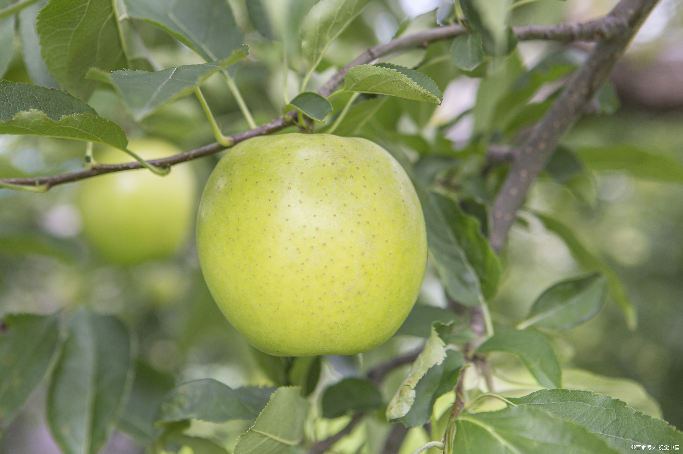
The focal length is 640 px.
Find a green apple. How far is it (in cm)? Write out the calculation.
Pixel: (311, 242)
Edges: (215, 168), (406, 316)
Apparent size = √((406 - 215)² + (316 - 168)²) = 242 px
Actual size ≈ 8.2 cm
Distance = focal length × actual size / apparent size = 640 × 8.2 / 242 = 21.7 cm
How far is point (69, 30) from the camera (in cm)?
23.6
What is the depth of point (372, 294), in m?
0.218
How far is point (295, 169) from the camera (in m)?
0.215
